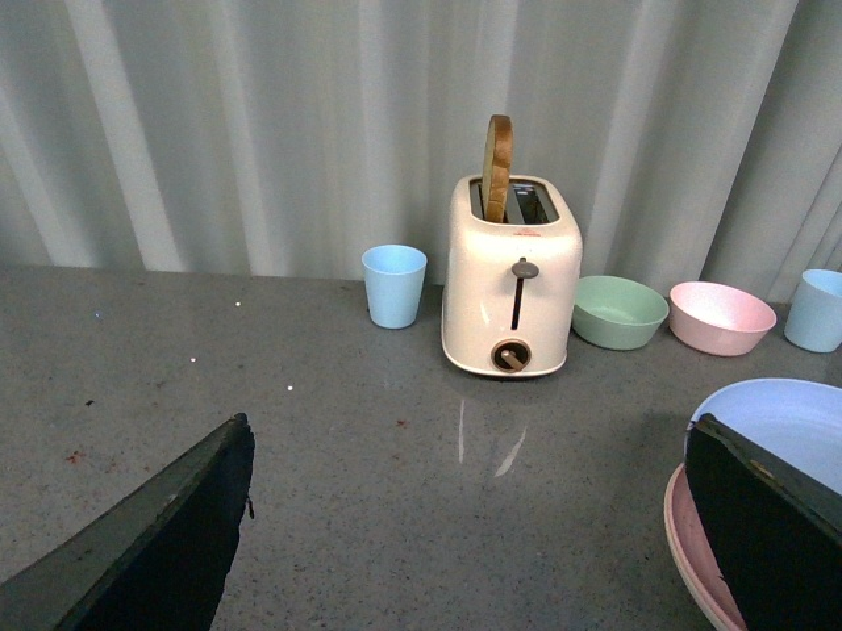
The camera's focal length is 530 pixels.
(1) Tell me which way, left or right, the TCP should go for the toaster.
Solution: Right, no doubt.
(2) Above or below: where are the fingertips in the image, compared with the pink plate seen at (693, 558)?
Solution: In the image, the fingertips are above the pink plate seen at (693, 558).
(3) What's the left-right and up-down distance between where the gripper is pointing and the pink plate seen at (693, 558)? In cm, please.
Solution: Correction is 18.9 centimeters to the right and 26.5 centimeters down.
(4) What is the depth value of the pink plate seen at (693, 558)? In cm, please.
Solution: Roughly 37.5 centimeters from the viewpoint.
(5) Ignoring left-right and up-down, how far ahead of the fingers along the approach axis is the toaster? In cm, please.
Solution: Around 35.7 centimeters forward.
